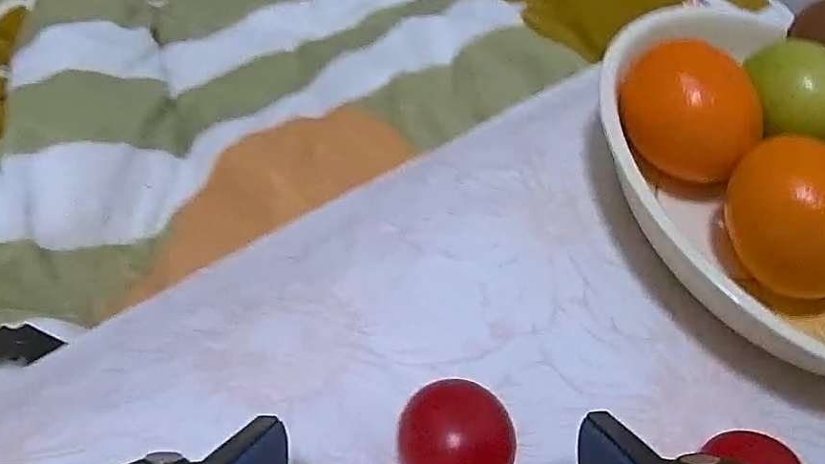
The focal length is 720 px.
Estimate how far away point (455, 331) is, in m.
0.220
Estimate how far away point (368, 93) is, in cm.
49.7
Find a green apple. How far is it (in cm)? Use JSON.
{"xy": [800, 78], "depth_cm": 25.7}
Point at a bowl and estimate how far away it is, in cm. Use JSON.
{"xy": [784, 337], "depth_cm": 19.5}
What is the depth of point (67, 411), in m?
0.189
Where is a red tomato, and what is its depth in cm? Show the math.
Pixel: (455, 436)
Endpoints: (397, 441), (515, 441)
Span in the image = 515 − 397 = 118 px
Actual span ≈ 3.1 cm
Distance from the camera = focal length × actual span ÷ span in the image = 720 × 3.1 ÷ 118 = 18.9 cm
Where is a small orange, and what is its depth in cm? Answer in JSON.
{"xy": [800, 212], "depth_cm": 20.8}
